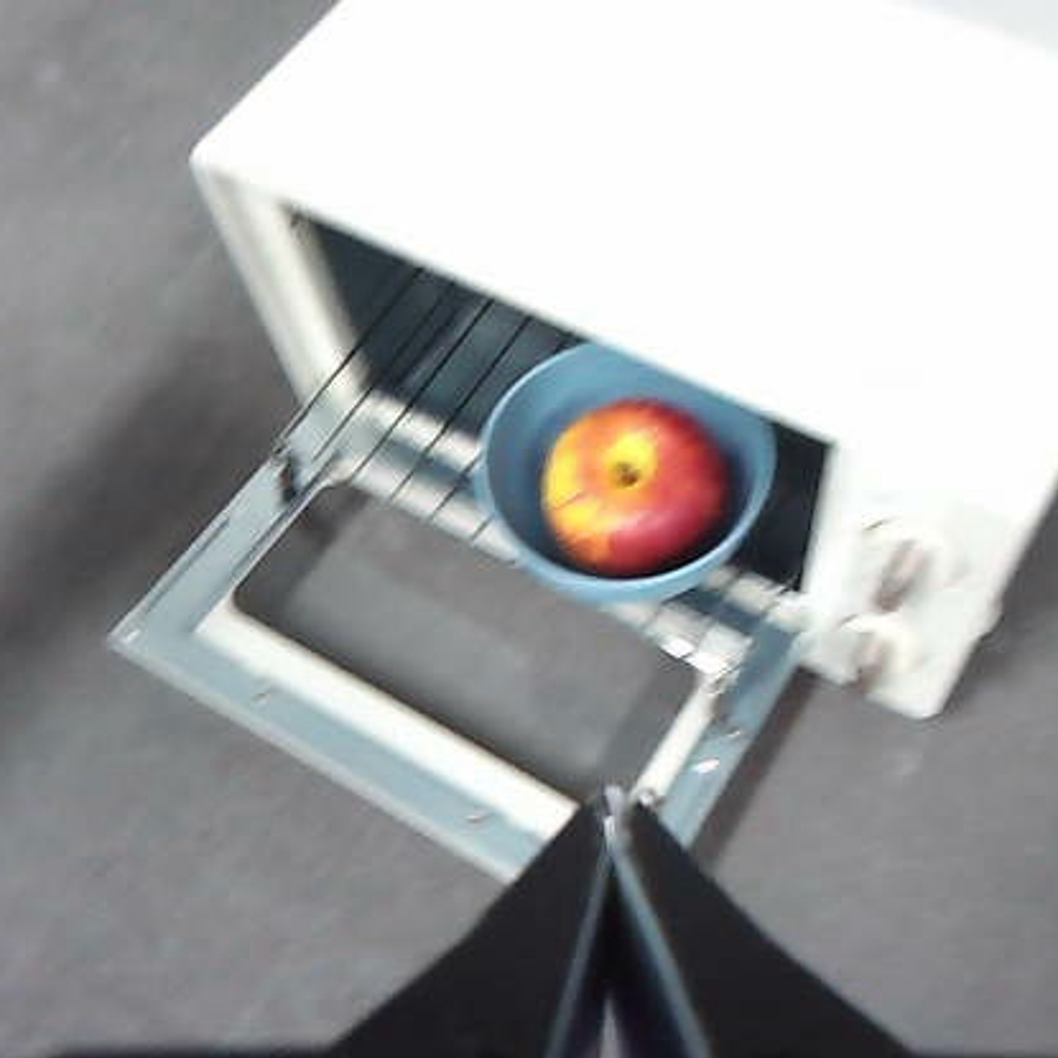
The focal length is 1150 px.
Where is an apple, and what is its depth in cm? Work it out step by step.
Position in the image: (633, 483)
Endpoints: (550, 528), (714, 446)
Size in pixels = √((714 − 550)² + (528 − 446)²) = 183 px
True size ≈ 7.3 cm
Distance = focal length × true size ÷ size in pixels = 1150 × 7.3 ÷ 183 = 45.9 cm
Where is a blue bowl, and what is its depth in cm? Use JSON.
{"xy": [587, 376], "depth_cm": 48.4}
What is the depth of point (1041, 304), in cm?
40.3
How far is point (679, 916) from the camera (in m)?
0.099
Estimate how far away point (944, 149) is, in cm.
43.8
